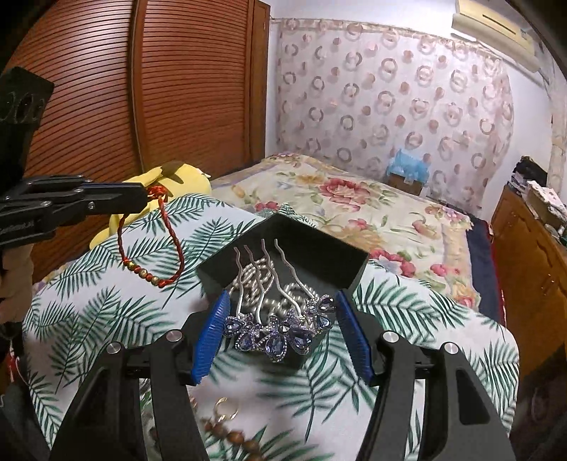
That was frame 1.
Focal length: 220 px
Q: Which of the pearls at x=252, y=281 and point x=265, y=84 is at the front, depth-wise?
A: pearls at x=252, y=281
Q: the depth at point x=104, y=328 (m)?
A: 0.181
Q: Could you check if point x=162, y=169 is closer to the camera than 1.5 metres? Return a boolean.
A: true
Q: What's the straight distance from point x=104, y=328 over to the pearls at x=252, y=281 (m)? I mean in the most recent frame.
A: 0.200
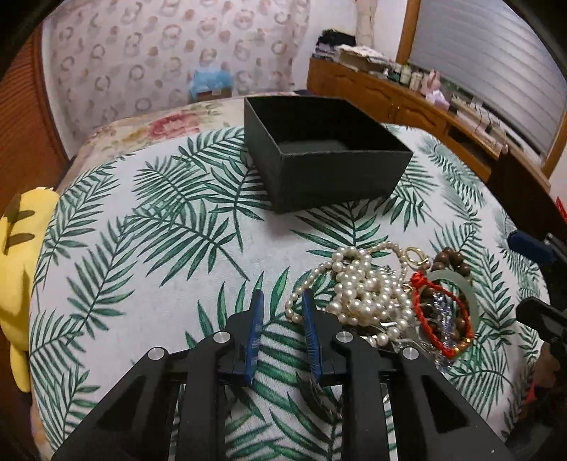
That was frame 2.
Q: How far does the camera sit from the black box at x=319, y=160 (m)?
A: 0.138
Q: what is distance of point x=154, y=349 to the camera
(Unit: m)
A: 0.064
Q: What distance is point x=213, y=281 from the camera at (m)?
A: 0.136
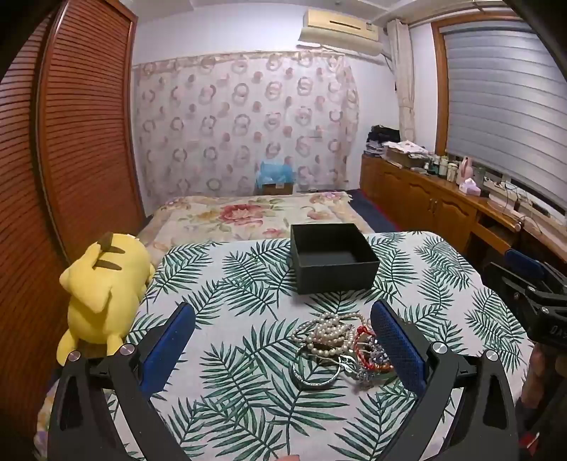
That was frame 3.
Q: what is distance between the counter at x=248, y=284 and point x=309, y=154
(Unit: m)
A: 2.032
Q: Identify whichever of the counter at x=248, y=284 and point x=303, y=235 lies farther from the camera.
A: point x=303, y=235
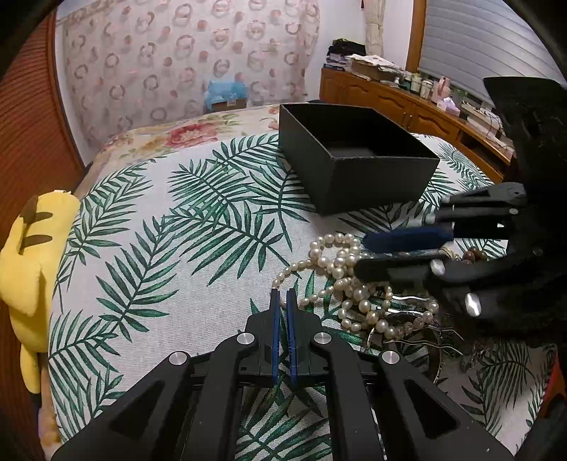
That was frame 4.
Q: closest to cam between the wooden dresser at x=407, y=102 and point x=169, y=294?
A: point x=169, y=294
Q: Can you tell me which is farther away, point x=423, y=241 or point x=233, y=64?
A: point x=233, y=64
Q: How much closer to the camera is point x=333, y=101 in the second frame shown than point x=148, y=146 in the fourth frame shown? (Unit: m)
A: 0.624
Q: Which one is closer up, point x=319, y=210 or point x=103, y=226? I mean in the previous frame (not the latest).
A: point x=103, y=226
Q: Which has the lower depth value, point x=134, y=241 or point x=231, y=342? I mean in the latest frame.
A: point x=231, y=342
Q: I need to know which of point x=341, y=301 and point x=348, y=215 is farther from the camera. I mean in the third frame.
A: point x=348, y=215
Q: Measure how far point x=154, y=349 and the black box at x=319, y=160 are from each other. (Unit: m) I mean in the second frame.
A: 0.140
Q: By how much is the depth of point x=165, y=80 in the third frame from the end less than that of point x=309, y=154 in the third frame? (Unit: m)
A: 0.864
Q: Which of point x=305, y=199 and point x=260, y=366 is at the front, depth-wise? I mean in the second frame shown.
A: point x=260, y=366
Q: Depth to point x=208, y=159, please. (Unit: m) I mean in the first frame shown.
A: 1.064
